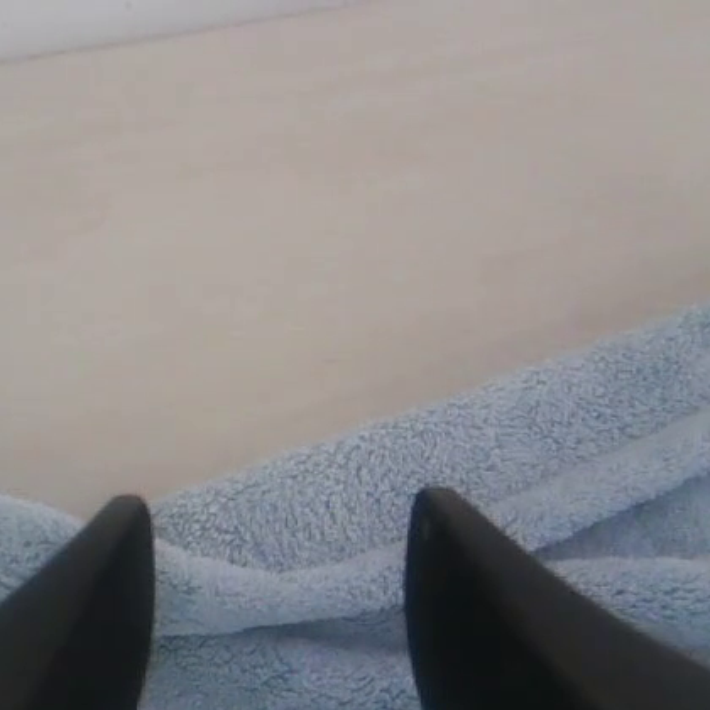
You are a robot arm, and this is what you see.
- Tell me how much farther the gripper must advance to line up with the towel at 301,584. Report lengths in cm.
- 8.2 cm
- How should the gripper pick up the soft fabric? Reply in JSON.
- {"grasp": "pinch a raised fold", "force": "gentle", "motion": "lift slowly"}
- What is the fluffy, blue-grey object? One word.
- Towel
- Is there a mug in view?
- No, there's no mug.
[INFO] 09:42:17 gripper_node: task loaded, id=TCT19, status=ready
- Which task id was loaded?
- The loaded task id was TCT19.
